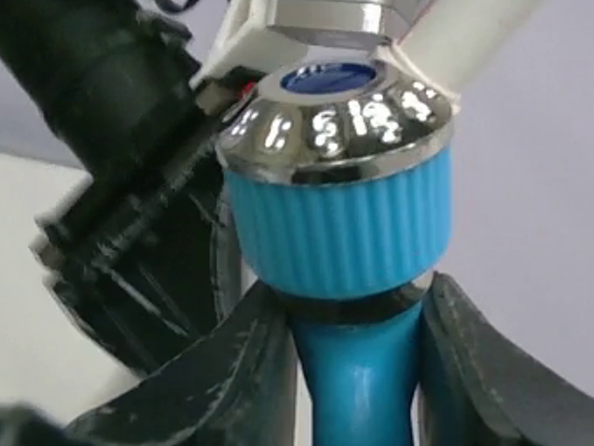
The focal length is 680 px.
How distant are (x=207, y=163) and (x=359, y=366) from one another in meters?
0.134

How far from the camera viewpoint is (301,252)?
10.8 centimetres

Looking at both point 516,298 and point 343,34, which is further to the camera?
point 516,298

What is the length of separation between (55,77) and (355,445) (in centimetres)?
19.4

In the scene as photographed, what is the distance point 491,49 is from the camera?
19.7 centimetres

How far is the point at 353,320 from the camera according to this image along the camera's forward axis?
0.110 meters

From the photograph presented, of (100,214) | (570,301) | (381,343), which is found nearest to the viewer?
(381,343)

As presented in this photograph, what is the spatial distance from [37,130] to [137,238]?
2.256 feet

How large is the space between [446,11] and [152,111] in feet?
0.331

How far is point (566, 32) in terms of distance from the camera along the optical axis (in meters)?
0.838

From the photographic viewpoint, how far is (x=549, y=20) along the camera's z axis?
856 millimetres

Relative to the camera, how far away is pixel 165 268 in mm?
242

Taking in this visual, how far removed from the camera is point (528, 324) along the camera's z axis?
836 millimetres

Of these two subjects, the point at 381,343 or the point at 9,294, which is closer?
the point at 381,343

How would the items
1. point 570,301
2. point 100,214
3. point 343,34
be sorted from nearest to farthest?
point 343,34 → point 100,214 → point 570,301

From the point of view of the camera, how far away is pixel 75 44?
0.249 metres

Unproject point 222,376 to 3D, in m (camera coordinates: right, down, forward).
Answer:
(-0.009, 0.020, 0.089)

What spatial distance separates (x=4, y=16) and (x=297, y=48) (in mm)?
118

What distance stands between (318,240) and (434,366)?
0.027 m

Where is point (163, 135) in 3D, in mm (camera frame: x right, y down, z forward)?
(-43, -28, 226)

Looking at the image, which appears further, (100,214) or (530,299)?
(530,299)

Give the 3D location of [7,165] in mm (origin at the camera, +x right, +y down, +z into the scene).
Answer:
(-328, -66, 811)

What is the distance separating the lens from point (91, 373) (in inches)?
26.13
